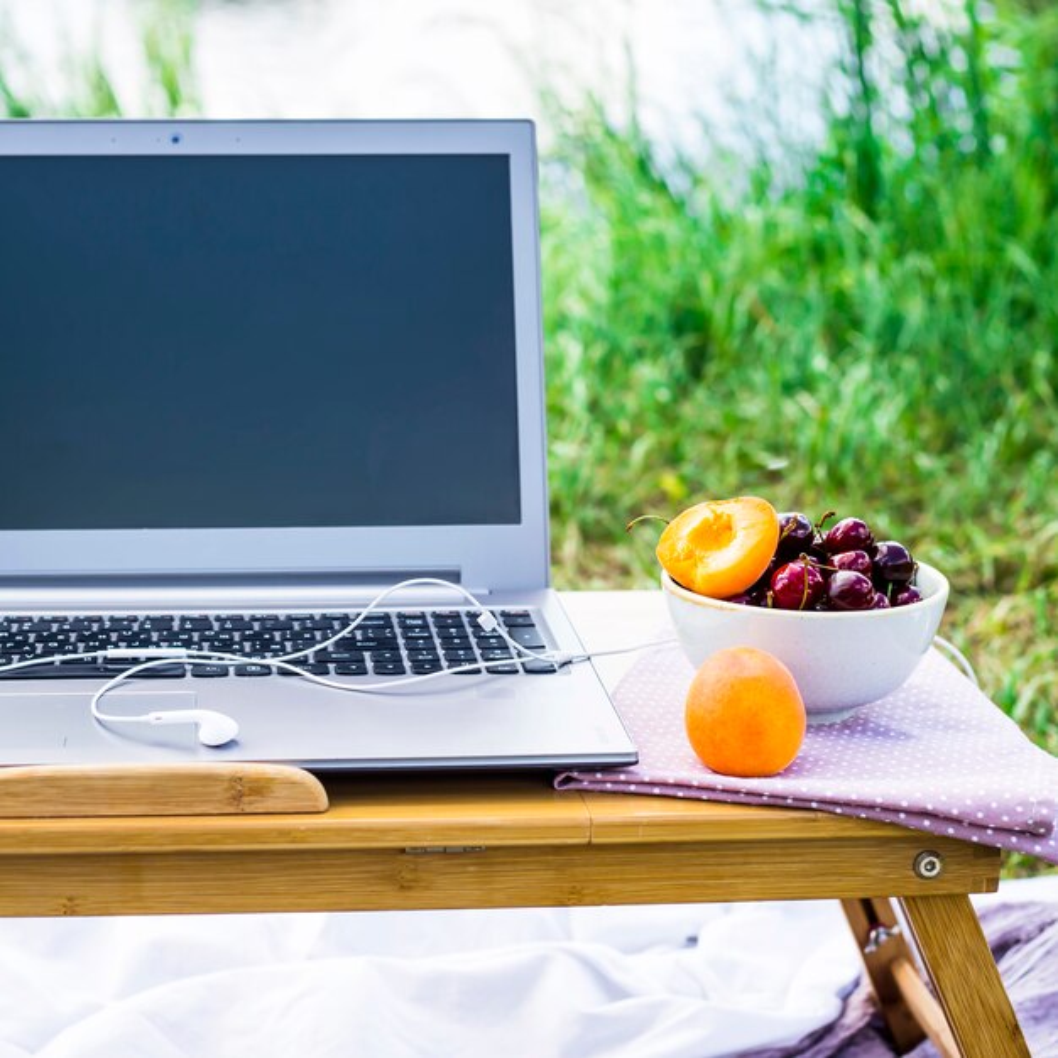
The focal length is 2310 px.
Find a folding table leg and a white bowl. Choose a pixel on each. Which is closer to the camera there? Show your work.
Folding table leg: at (883, 965), depth ≈ 138.8 cm
White bowl: at (820, 641), depth ≈ 102.5 cm
Compare the depths: 102.5 < 138.8
Closer: white bowl
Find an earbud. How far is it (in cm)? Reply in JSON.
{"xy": [201, 719], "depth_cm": 97.9}
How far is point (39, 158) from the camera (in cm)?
118.7
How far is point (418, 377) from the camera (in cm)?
120.1
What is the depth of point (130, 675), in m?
1.041
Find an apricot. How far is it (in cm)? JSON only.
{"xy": [744, 714], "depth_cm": 97.6}
